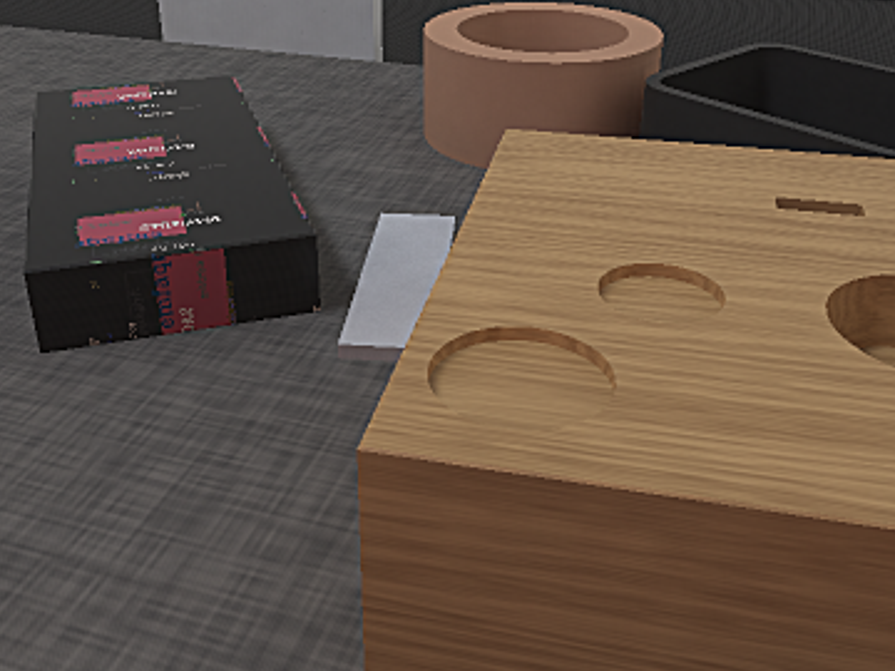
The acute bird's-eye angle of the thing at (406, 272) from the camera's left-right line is 86°.
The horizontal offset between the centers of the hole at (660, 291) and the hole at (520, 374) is 2 inches.
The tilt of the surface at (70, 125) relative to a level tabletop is 0°.
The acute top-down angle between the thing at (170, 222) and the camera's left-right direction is 71°.
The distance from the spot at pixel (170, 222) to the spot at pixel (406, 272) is 3 inches.
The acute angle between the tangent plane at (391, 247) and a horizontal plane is 0°.
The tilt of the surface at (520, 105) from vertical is 0°.
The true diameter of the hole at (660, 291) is 1 inch.
